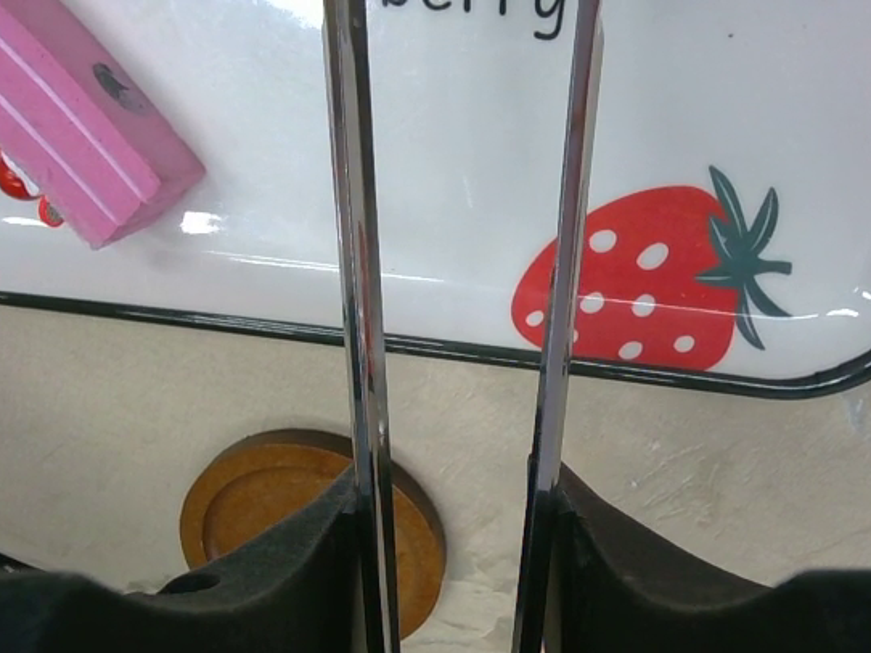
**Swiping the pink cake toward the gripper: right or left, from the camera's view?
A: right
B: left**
A: right

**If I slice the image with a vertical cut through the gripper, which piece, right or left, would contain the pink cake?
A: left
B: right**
A: left

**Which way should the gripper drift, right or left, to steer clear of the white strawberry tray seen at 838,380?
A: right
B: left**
B: left

